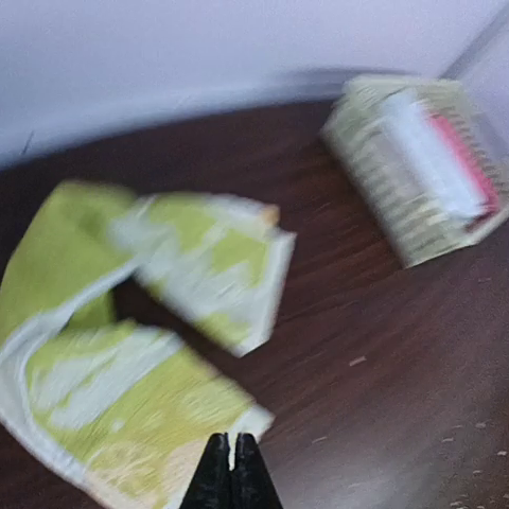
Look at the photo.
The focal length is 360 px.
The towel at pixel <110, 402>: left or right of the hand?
Left.
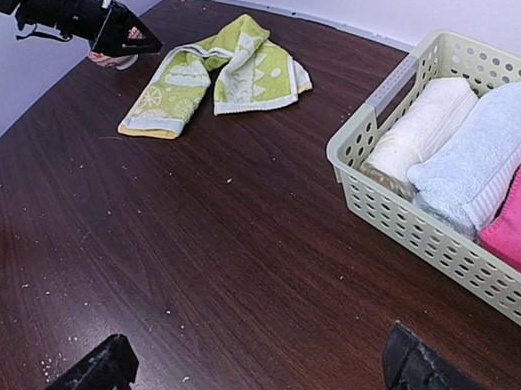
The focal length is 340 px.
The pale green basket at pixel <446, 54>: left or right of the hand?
Right.
